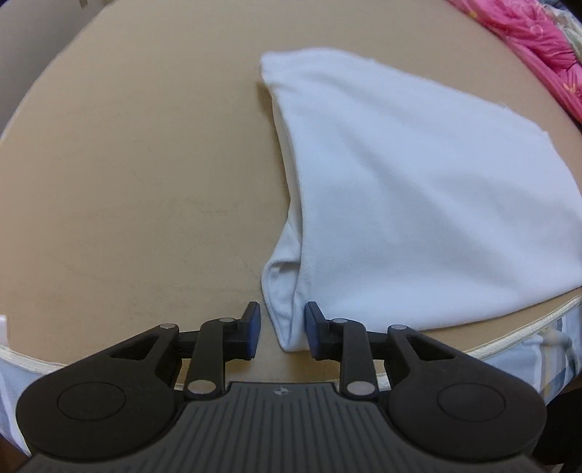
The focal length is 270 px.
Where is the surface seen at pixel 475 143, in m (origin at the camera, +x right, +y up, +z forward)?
(0.225, 0.114, 0.247)

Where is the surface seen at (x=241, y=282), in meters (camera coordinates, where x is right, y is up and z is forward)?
(-0.029, -0.028, 0.179)

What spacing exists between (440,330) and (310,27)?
16.86 inches

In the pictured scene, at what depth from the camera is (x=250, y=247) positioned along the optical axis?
0.618ft

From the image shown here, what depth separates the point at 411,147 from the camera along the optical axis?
22.7cm

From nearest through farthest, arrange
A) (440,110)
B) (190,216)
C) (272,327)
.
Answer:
(272,327), (190,216), (440,110)

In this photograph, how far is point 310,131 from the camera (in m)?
0.213

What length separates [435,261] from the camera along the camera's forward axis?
0.607 ft

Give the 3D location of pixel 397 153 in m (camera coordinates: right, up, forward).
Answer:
(0.101, 0.078, 0.220)

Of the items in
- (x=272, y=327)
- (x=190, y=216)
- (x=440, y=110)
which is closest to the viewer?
(x=272, y=327)

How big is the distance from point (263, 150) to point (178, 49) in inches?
9.05

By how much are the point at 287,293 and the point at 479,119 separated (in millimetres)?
342

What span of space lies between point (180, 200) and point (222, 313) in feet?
0.298

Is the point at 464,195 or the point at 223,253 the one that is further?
the point at 464,195

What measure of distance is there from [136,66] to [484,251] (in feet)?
1.470

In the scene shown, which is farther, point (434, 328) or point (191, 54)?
point (191, 54)

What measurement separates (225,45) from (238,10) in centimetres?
15.0

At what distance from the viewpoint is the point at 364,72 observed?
0.252 metres

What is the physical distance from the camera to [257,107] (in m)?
0.237

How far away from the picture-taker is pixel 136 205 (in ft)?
0.629

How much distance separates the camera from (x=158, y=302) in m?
0.168

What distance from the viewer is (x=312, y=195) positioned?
19.1 cm

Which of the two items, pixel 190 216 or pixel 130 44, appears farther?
pixel 130 44
